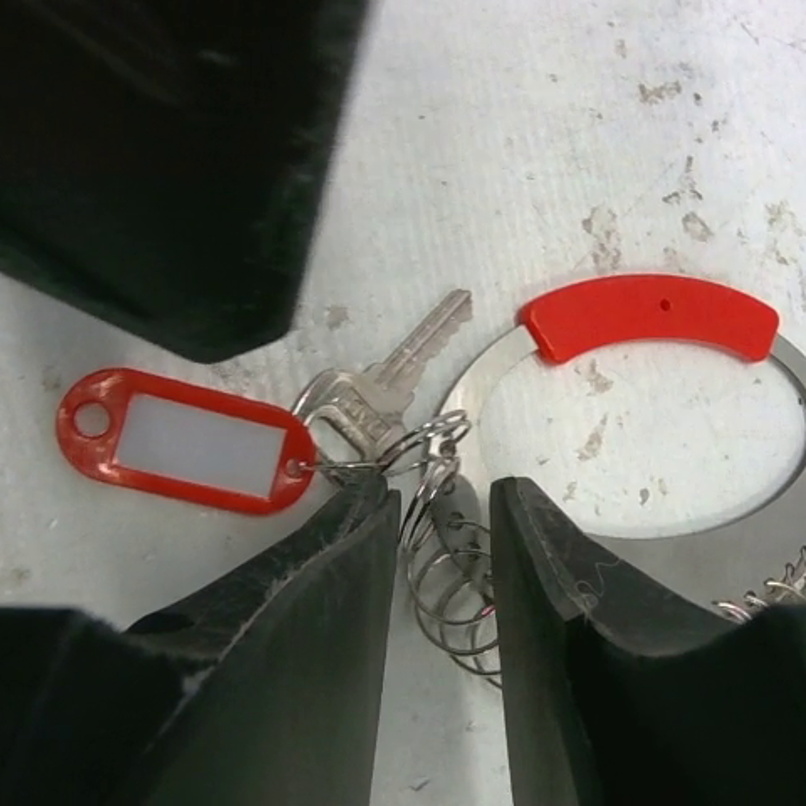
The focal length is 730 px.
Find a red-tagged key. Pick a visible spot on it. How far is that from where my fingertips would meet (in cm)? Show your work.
Where the fingertips would meet: at (441, 491), depth ~ 14.9 cm
Red-tagged key: at (157, 435), depth ~ 14.2 cm
Forward = object depth - fingertip depth = 14.2 - 14.9 = -0.7 cm
Right of the fingertips ~ -5.5 cm
Down from the fingertips ~ -1.2 cm
Total distance = sqrt(forward**2 + right**2 + down**2) = sqrt((-0.7)**2 + (-5.5)**2 + (-1.2)**2) = 5.7 cm
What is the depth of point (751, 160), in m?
0.212
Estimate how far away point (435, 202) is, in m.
0.170
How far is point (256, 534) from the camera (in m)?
0.148
